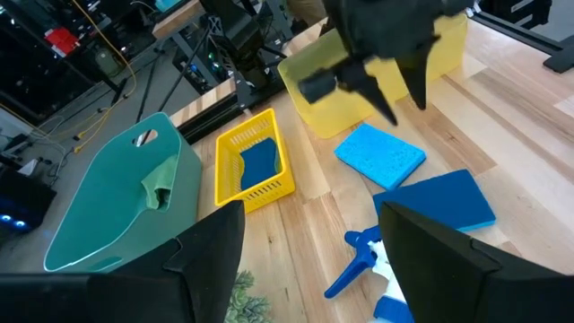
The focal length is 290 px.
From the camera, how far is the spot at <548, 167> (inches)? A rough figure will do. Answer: 11 in
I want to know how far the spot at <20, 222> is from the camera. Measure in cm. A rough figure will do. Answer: 287 cm
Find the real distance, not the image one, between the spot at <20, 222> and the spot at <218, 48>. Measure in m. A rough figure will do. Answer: 3.54 m
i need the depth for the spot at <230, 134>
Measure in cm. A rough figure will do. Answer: 50 cm
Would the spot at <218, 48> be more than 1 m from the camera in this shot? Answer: nope
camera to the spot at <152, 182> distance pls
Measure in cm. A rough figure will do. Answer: 59 cm
